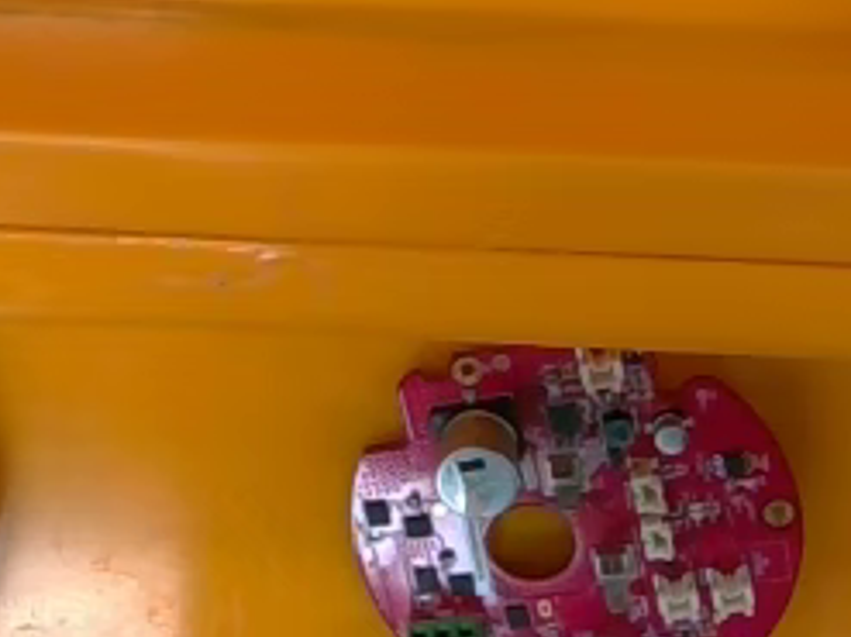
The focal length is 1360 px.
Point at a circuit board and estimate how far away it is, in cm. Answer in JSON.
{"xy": [511, 518], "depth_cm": 28.1}
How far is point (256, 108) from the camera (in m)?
0.21
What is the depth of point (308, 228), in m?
0.20
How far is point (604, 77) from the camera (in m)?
0.23
